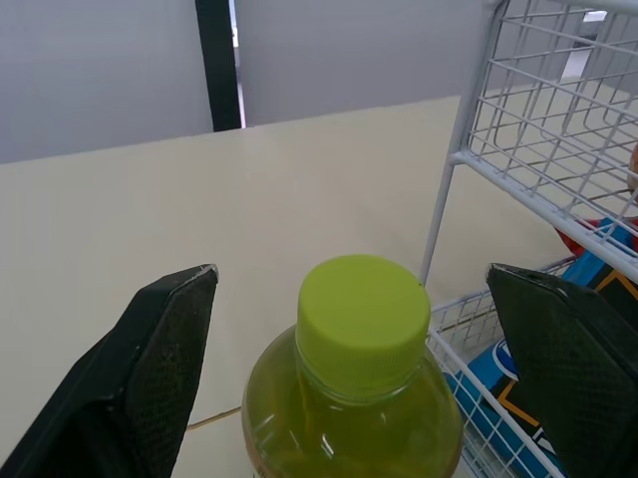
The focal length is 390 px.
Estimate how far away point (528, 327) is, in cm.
8.3
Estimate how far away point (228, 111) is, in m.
0.642
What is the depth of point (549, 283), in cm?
7.9
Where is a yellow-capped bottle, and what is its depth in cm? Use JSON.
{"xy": [349, 398], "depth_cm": 8.1}
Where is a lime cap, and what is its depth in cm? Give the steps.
Location: (364, 306)
Edges: (357, 399), (368, 255)
Size in pixels = sqrt((368 - 357)^2 + (399 - 255)^2) = 144 px
Actual size ≈ 3.1 cm
Depth = focal length * actual size / size in pixels = 390 * 3.1 / 144 = 8.4 cm
